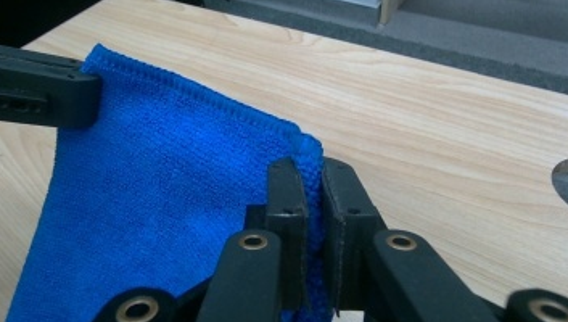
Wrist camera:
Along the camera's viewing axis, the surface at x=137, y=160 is 14.2cm out.
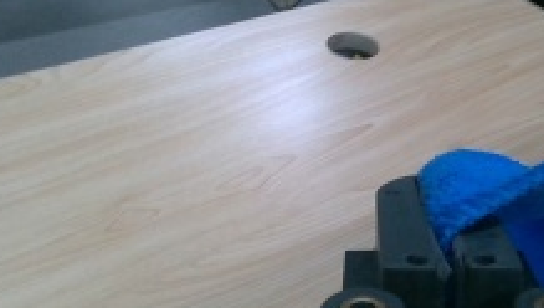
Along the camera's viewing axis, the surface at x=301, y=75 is 46.7cm out.
